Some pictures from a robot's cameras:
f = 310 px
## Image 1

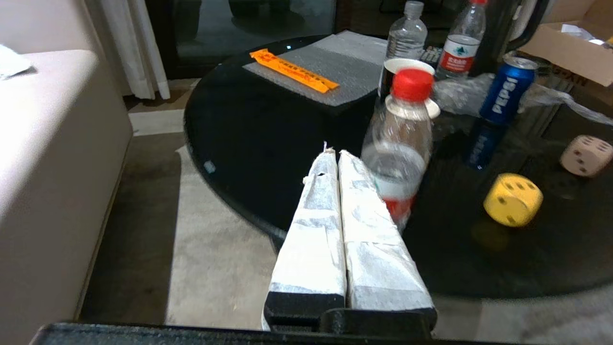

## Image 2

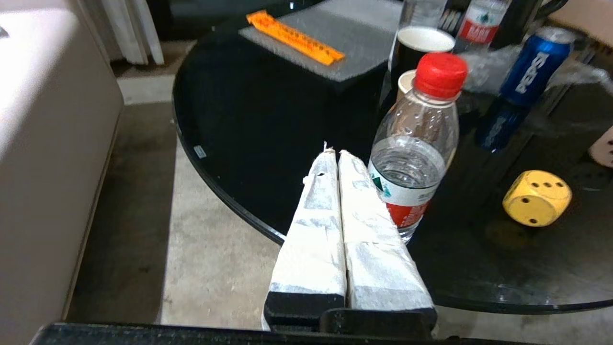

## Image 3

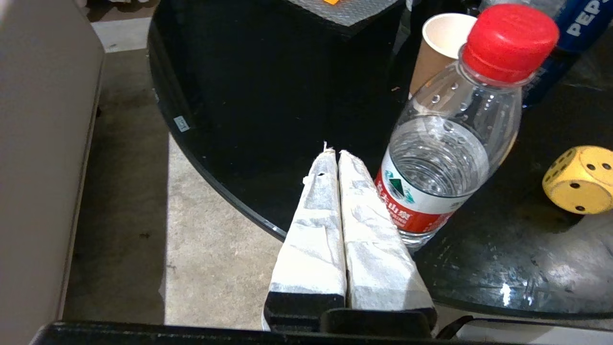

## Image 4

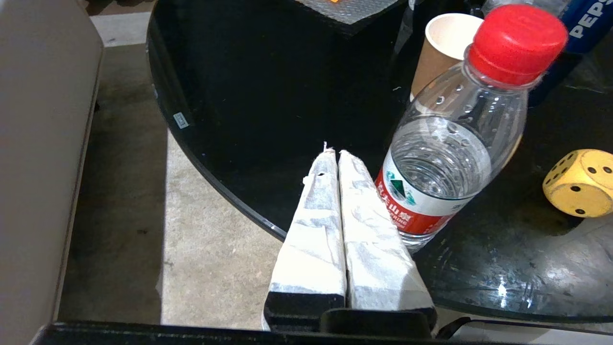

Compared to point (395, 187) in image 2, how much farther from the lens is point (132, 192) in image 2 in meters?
roughly 0.672 m
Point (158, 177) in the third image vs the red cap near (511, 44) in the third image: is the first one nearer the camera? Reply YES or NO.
NO
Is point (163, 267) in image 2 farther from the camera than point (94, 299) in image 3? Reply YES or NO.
YES
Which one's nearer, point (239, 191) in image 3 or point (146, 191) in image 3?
point (239, 191) in image 3
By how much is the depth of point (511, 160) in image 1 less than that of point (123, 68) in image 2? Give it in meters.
0.847 m
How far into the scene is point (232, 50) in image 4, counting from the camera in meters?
roughly 0.439 m
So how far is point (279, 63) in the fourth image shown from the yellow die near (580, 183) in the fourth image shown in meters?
roughly 0.365 m
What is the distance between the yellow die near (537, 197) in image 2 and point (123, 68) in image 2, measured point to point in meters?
roughly 1.583 m
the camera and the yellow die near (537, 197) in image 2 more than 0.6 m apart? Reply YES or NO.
NO
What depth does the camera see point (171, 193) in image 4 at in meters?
roughly 0.801 m
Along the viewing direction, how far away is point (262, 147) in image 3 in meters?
roughly 0.356 m
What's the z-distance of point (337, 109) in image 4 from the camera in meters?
roughly 0.388 m
